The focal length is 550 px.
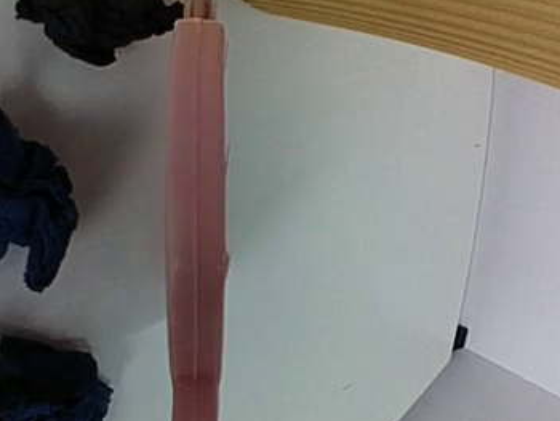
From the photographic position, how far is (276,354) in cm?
28.2

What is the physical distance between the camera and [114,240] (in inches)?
7.01

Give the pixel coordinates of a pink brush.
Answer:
(197, 255)

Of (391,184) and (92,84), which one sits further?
(391,184)

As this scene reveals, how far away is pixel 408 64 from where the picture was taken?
295 millimetres

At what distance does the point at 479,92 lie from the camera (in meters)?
0.387

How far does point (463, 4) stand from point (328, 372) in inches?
10.47

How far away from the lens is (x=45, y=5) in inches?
4.98

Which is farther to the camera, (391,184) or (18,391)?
(391,184)

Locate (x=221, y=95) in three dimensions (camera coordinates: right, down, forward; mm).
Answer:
(-10, -21, 99)

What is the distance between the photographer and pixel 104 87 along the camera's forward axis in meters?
0.157

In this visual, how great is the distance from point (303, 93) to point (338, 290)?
0.413 feet

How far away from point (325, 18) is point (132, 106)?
6.8 centimetres

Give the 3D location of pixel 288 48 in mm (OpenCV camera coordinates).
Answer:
(5, -65, 216)

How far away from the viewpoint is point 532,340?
0.548 m

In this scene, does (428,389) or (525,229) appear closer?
(525,229)

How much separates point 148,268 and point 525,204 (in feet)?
1.350

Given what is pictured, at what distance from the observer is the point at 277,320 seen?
0.895 feet
